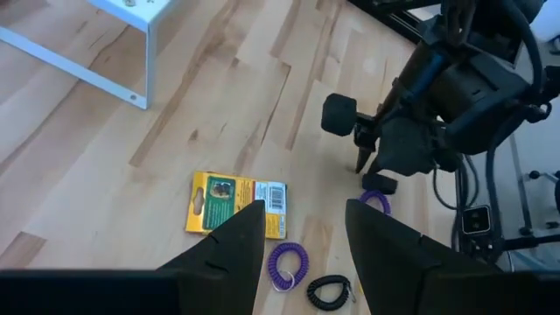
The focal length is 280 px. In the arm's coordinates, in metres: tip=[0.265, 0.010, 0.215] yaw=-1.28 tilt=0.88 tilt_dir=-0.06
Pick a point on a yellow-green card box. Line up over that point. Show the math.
Yellow-green card box: pixel (236, 201)
Going straight down, the gripper lands at: (209, 266)
Gap right in the image ≈ 0.022 m
Gap up in the image ≈ 0.072 m
Image right, in the arm's axes = (cos(yaw), sin(yaw)) = (cos(-1.28), sin(-1.28)) = (0.287, -0.958)
Image up, in the arm's axes = (-sin(yaw), cos(yaw)) = (0.958, 0.287)
Move = gap right × image right + gap up × image up = 0.022 × (0.287, -0.958) + 0.072 × (0.958, 0.287) = (0.075, 0.000) m
Target = tip + move = (0.265, 0.010) + (0.075, 0.000) = (0.340, 0.010) m
Length of the move = √(0.075² + 0.000²) = 0.075 m
Lined up already (within 0.02 m)? 0.075 ≥ 0.02, so no
